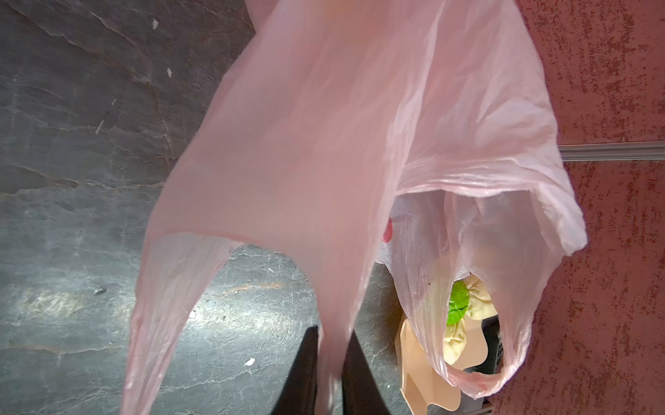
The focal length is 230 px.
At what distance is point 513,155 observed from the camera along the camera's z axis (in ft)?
0.316

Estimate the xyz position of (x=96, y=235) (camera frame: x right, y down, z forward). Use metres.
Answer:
(-0.163, 0.019, 0.163)

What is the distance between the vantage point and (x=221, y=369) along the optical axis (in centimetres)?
22.4

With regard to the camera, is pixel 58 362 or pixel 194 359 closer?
pixel 58 362

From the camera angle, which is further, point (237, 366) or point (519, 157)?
point (237, 366)

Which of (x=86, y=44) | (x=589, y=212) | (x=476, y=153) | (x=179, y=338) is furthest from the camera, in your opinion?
(x=589, y=212)

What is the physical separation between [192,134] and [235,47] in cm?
7.7

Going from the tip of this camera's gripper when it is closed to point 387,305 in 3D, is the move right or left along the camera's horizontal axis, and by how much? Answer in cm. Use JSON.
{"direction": "right", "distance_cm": 8.5}

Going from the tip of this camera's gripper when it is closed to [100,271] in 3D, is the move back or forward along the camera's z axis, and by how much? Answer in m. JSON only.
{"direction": "forward", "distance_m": 0.073}

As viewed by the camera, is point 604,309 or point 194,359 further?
point 604,309

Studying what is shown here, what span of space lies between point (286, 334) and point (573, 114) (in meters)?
0.817

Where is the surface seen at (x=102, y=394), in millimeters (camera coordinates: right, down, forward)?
(-172, 133, 176)

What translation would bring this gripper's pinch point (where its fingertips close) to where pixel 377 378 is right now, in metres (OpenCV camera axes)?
(0.073, 0.195, 0.261)

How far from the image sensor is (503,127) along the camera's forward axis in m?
0.096

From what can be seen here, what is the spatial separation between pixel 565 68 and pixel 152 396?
817 mm

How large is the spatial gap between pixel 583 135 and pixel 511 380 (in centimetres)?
66.6

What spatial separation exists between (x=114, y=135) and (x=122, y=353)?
0.503 feet

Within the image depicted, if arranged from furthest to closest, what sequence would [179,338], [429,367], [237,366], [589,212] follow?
[589,212] → [429,367] → [237,366] → [179,338]

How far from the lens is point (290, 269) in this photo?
0.821ft

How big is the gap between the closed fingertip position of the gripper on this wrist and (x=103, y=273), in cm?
17.8

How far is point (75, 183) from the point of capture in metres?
0.154

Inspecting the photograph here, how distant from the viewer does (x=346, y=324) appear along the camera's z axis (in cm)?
9.0

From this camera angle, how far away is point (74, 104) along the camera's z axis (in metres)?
0.149

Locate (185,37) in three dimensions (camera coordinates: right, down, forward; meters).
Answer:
(-0.109, -0.119, 0.176)

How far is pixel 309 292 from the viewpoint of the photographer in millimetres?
268

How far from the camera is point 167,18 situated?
0.552 feet

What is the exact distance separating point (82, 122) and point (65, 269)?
92 millimetres
